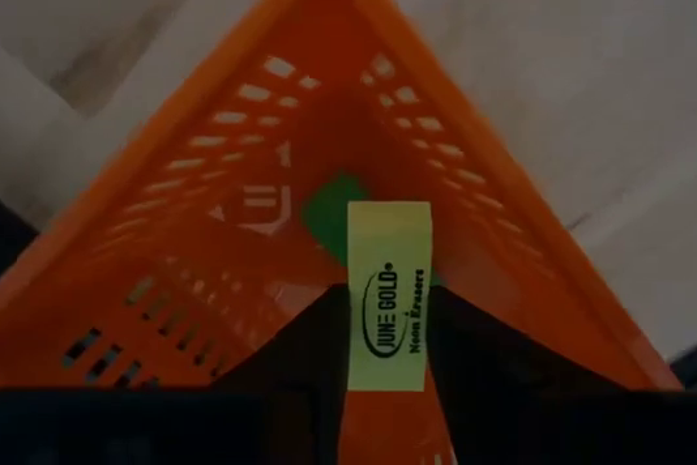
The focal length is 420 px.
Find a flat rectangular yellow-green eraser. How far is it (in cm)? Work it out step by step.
Pixel: (389, 298)
Endpoints: (389, 201), (389, 391)
Apparent size = 391 − 201 = 190 px
Physical size ≈ 5.0 cm
Distance = focal length × physical size / apparent size = 420 × 5.0 / 190 = 11.1 cm
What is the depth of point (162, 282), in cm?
13.4
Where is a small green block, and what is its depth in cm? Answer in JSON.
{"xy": [328, 216], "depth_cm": 13.2}
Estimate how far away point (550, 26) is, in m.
0.116
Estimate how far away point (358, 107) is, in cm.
12.2
